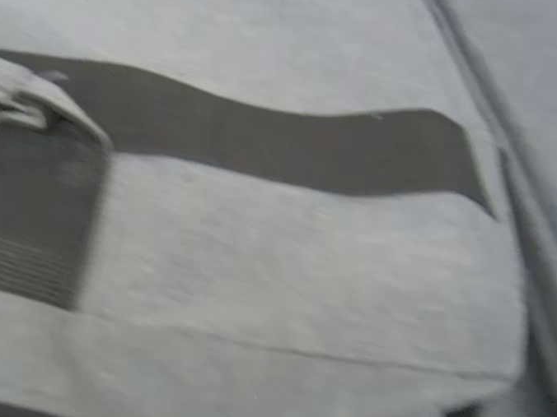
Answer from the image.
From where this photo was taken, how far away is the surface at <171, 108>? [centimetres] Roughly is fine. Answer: 17
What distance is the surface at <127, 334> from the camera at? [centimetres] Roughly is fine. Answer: 12
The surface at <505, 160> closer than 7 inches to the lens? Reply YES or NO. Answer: NO.
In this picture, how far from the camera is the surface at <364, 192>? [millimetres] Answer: 173
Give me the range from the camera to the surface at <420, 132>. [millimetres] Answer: 201
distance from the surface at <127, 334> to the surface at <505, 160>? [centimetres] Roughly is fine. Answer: 16
